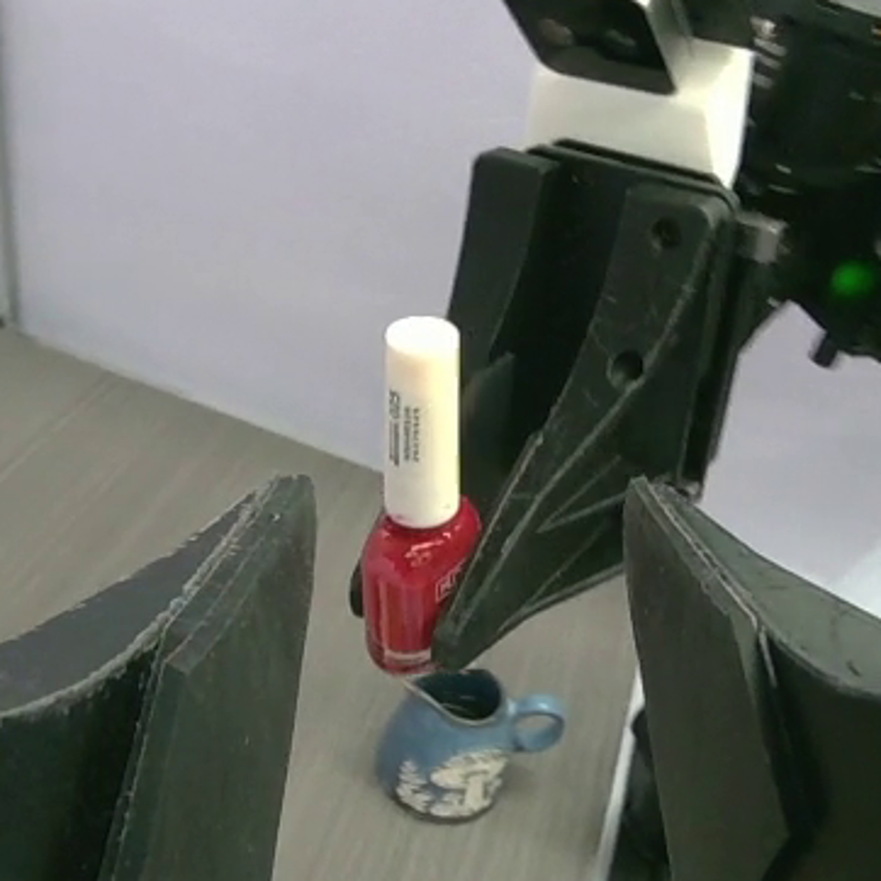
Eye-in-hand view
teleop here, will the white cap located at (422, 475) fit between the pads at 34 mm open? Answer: Yes.
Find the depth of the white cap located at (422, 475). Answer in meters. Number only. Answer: 0.202
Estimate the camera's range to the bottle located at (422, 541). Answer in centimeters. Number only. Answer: 21.1
